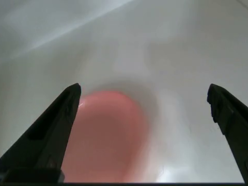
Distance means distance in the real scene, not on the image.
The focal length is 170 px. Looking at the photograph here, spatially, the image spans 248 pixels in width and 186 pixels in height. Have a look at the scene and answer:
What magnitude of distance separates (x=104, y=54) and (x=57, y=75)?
0.111 meters

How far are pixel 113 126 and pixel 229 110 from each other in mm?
138

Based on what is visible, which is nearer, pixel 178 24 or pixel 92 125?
pixel 92 125

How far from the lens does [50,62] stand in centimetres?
38.7

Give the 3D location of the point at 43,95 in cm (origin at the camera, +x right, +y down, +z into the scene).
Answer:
(-15.1, 0.5, 32.3)

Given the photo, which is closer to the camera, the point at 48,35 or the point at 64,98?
the point at 64,98

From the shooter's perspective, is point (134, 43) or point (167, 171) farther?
point (134, 43)

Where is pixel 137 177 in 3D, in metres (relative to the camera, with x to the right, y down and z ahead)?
(0.013, 0.081, 0.160)

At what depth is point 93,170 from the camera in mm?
185

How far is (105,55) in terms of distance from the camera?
0.999ft

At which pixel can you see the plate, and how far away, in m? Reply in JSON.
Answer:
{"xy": [106, 134], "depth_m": 0.202}

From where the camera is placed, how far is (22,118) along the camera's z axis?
312 mm

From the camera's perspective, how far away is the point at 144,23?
1.020 ft

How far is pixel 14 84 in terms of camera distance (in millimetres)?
401

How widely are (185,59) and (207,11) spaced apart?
11.0cm

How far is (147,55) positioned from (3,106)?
317 mm

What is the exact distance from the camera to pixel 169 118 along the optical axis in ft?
0.584

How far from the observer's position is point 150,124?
0.184m
